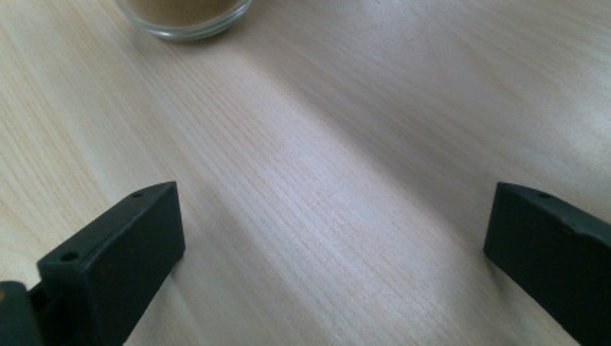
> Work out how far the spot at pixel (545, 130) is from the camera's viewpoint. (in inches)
5.8 inches
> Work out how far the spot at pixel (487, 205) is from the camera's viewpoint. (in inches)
5.2 inches
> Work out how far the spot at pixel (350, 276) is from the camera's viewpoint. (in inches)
4.9 inches
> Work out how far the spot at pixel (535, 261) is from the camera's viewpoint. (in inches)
3.0 inches
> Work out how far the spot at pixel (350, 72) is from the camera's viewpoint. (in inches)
6.5 inches
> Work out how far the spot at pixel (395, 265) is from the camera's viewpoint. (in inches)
4.8 inches
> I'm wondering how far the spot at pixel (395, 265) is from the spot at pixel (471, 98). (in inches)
3.7 inches
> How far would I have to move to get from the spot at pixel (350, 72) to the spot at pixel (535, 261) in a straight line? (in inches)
4.8 inches
